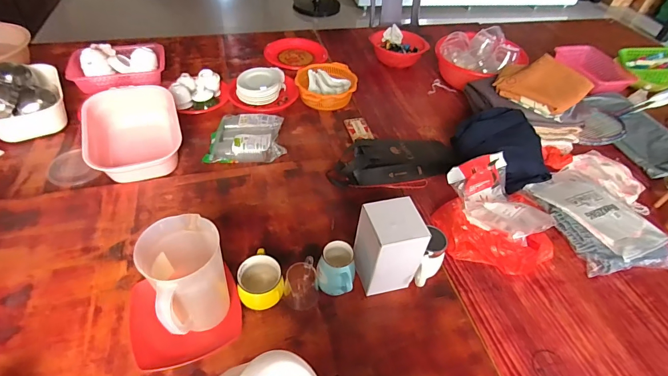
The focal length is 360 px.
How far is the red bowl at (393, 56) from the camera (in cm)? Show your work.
Edges: (372, 45), (429, 45)
Real size ≈ 24.6 cm
Apparent size = 429 - 372 = 57 px
Distance = focal length × real size / apparent size = 360 × 24.6 / 57 = 155.4 cm
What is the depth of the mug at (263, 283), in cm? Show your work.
Edges: (260, 248), (260, 310)
Real size ≈ 13.4 cm
Apparent size = 310 - 248 = 62 px
Distance = focal length × real size / apparent size = 360 × 13.4 / 62 = 77.8 cm
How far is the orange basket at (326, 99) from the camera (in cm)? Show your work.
Edges: (294, 83), (357, 83)
Real size ≈ 23.1 cm
Apparent size = 357 - 294 = 63 px
Distance = focal length × real size / apparent size = 360 × 23.1 / 63 = 132.0 cm
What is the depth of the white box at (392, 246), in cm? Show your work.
Edges: (392, 198), (392, 291)
Real size ≈ 19.7 cm
Apparent size = 291 - 198 = 93 px
Distance = focal length × real size / apparent size = 360 × 19.7 / 93 = 76.3 cm
